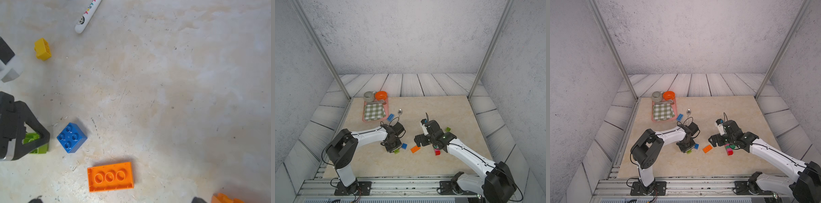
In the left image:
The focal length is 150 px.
Should you shift left or right to be lined up with the orange brick at (110, 177)? -> Left, as far as I can tell.
What forward distance along the gripper's axis separates the fingertips from the orange brick at (110, 177)? No need to be exact. -> Still 94 millimetres.
